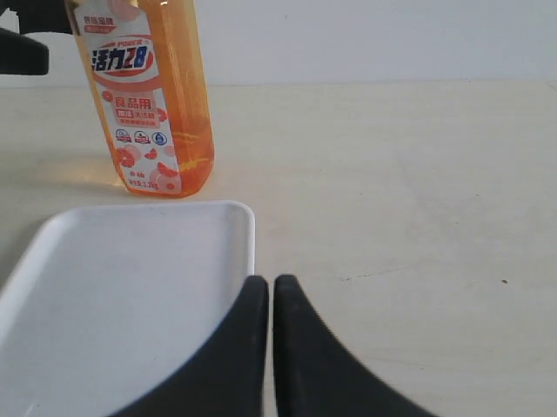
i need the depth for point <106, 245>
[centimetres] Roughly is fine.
38cm.
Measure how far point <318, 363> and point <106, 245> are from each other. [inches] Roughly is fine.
14in.
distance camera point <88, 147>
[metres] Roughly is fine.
0.52m.
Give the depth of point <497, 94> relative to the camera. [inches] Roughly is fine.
24in.
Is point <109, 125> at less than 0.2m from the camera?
No.
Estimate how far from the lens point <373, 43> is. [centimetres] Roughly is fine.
62cm.
